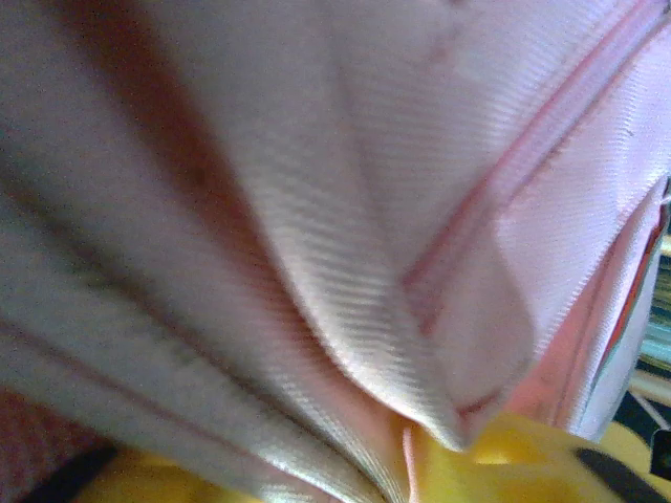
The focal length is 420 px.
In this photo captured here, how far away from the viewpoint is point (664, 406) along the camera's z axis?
70.3 centimetres

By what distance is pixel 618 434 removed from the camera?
27.62 inches

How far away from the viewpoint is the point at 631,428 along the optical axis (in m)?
0.701

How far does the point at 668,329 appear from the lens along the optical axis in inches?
28.43

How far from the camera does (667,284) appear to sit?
632mm
